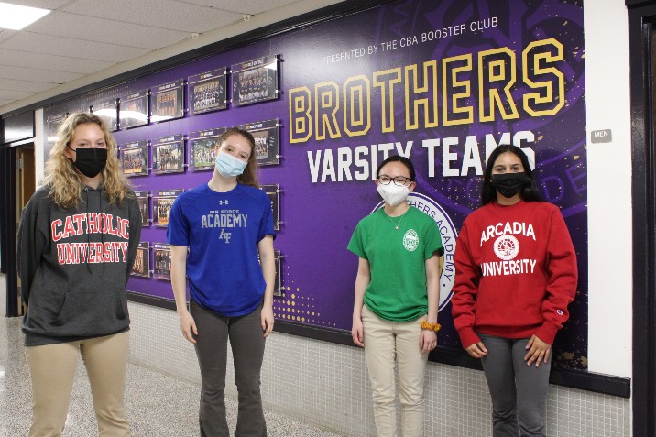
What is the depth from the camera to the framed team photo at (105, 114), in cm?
538.7
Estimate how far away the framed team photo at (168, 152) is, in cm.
470.3
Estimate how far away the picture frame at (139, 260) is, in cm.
500.8
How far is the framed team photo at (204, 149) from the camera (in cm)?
435.2
